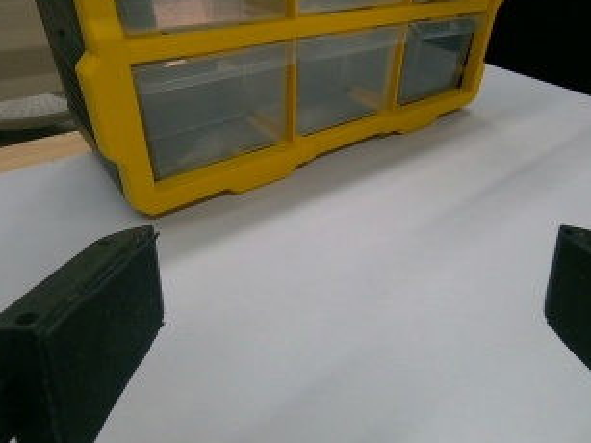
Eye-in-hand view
which nearer point (347,222) or point (553,141): Point (347,222)
point (128,363) z-depth: 7.7 centimetres
direct distance point (464,278)–point (128,363): 22.8 centimetres
estimated 3D distance, point (507,424) to point (135,153): 24.7 centimetres
point (347,222) distance from point (553,141): 26.4 centimetres
depth of point (570,291): 7.8 centimetres
lens-to-point (507,424) distance: 18.5 centimetres
